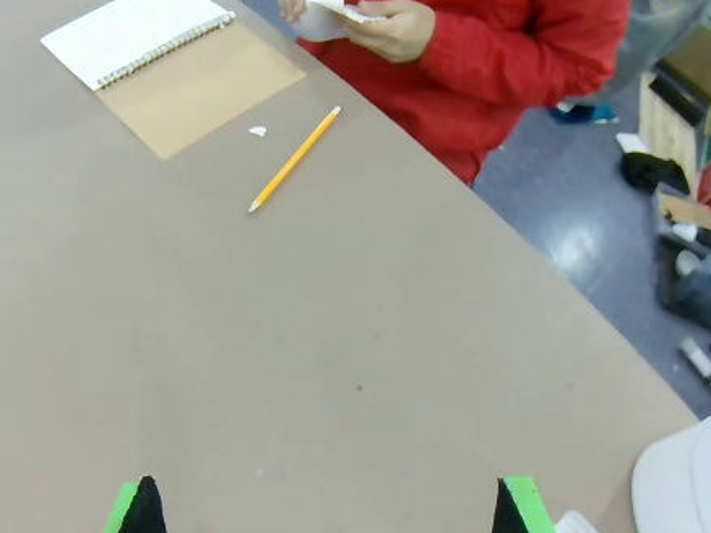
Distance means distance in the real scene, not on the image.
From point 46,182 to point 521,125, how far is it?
180.3 cm

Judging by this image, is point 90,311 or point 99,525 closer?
point 99,525

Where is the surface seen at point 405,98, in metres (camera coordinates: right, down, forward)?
(0.065, -0.222, 0.754)

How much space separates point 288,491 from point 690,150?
2.469 meters

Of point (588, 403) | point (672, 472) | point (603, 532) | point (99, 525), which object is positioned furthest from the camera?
point (588, 403)

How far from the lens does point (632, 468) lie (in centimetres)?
51.2

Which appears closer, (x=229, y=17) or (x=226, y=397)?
(x=226, y=397)

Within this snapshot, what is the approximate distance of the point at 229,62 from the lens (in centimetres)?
66.6

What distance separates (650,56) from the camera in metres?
1.744

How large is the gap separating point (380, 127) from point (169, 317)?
32.0 centimetres

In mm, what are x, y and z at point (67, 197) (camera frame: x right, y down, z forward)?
(-285, -74, 537)

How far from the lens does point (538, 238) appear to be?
1797mm

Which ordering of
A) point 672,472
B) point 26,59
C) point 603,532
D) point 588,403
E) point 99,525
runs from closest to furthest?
point 99,525 → point 672,472 → point 603,532 → point 588,403 → point 26,59

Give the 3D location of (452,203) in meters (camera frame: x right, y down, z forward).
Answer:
(0.103, -0.067, 0.622)

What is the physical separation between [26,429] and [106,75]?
405mm

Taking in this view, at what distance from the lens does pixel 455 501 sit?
1.531 feet

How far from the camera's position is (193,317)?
503mm

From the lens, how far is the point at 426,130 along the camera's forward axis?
30.92 inches

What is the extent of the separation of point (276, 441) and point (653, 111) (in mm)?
2465

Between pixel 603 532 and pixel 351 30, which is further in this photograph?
pixel 351 30

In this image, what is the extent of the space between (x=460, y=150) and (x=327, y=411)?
0.489 m

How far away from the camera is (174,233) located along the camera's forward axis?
1.772 feet

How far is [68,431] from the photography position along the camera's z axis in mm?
430
